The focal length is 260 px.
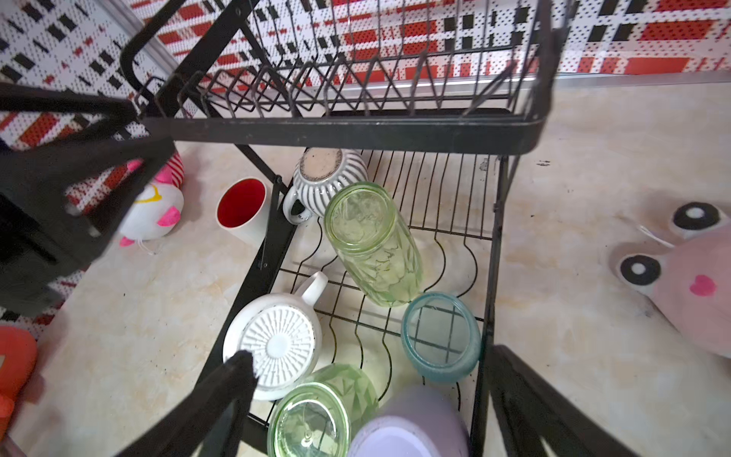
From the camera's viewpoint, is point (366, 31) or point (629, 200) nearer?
point (629, 200)

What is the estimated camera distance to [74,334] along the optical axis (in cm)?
46.5

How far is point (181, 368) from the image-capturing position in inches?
14.85

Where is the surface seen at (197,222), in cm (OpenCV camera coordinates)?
(-33.8, -0.5, 50.5)

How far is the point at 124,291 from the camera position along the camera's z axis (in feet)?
1.57

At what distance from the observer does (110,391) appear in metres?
0.39

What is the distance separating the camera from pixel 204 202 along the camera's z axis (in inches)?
20.58

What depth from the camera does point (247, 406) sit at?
0.09 m

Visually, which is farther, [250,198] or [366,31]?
[366,31]

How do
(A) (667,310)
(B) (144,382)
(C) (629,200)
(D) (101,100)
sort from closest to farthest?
(D) (101,100) < (A) (667,310) < (C) (629,200) < (B) (144,382)

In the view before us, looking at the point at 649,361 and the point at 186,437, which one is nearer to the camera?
the point at 186,437

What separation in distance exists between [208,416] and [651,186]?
46.5 centimetres

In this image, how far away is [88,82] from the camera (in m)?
0.54

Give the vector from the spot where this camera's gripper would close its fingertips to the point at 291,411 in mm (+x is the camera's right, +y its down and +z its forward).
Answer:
(-61, 88, 107)

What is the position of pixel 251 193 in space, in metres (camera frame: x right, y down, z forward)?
(-0.189, -0.048, 0.415)

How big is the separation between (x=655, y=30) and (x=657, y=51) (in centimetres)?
3.2

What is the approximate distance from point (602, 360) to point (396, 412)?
23.5 centimetres

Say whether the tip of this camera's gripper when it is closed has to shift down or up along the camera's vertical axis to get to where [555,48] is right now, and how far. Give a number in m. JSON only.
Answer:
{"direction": "up", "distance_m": 0.121}

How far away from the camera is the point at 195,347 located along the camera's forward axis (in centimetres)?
38.5

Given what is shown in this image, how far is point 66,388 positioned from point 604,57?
1004mm

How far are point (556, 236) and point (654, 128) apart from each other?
0.20 meters

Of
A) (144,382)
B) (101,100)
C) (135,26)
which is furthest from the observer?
(135,26)

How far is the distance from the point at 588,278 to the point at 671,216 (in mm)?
112

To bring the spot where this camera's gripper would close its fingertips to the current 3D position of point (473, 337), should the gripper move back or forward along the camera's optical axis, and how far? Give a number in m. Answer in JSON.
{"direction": "forward", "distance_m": 0.096}

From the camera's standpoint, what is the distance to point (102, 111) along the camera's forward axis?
16.1cm

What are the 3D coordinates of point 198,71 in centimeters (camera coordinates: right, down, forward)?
(-14.7, -12.3, 22.0)

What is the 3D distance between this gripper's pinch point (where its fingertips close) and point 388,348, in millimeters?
219
